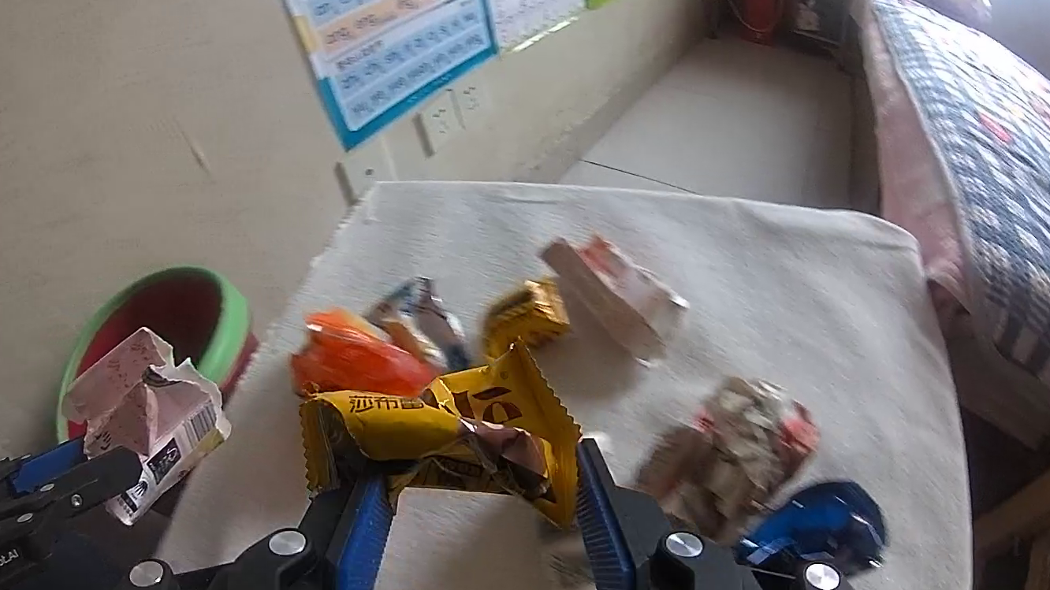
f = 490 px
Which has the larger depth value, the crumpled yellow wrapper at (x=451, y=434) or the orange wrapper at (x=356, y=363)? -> the orange wrapper
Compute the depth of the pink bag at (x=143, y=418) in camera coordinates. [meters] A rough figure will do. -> 0.17 meters
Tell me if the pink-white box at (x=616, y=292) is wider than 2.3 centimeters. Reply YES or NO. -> YES
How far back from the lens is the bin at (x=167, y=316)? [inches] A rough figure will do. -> 18 inches
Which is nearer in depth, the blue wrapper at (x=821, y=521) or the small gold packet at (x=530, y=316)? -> the blue wrapper
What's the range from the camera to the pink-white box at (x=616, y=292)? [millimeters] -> 293 millimeters
